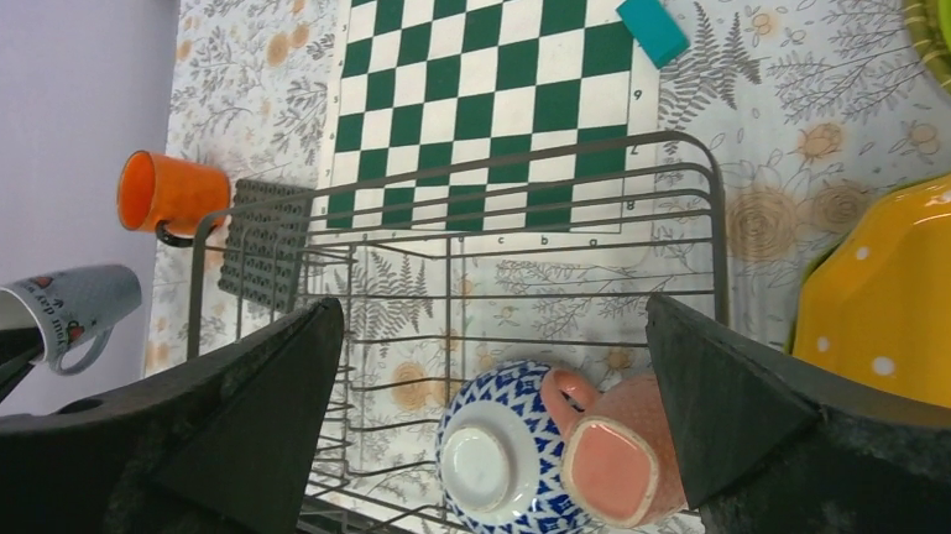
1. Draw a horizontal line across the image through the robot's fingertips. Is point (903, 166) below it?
no
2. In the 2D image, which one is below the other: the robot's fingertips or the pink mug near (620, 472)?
the pink mug near (620, 472)
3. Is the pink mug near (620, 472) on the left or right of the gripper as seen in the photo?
right
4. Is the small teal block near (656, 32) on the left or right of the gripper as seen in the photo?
right
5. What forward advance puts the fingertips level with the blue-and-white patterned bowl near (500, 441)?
about 1.0 inches
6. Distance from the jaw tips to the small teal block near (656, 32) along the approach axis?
about 9.5 inches
